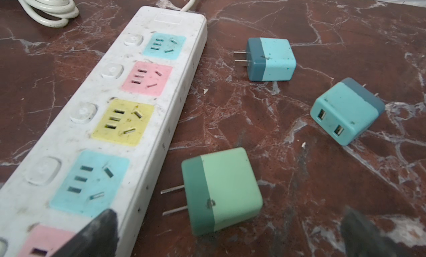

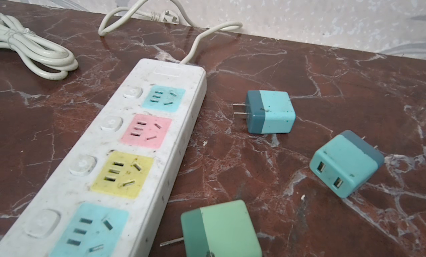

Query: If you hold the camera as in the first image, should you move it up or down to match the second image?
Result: up
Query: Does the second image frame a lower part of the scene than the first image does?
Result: no
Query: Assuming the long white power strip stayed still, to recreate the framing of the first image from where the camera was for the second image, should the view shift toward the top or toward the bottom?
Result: toward the bottom
